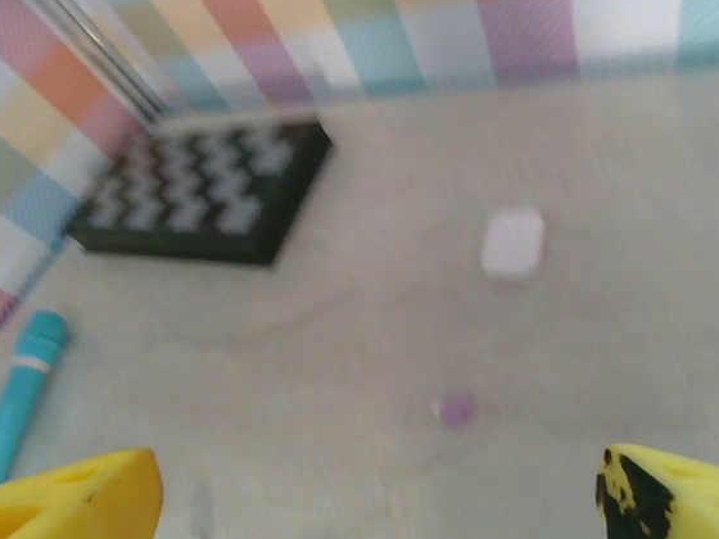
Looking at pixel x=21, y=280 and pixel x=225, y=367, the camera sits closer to pixel x=225, y=367.
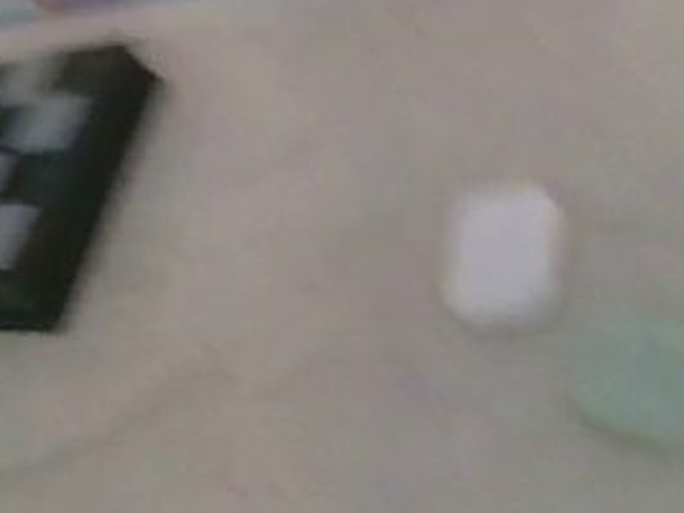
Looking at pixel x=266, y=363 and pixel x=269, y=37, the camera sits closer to pixel x=266, y=363.
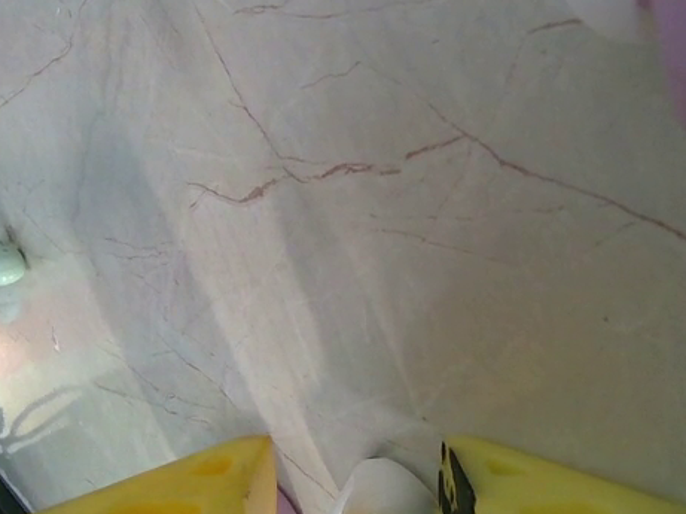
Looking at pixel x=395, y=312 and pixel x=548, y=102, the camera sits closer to pixel x=548, y=102.
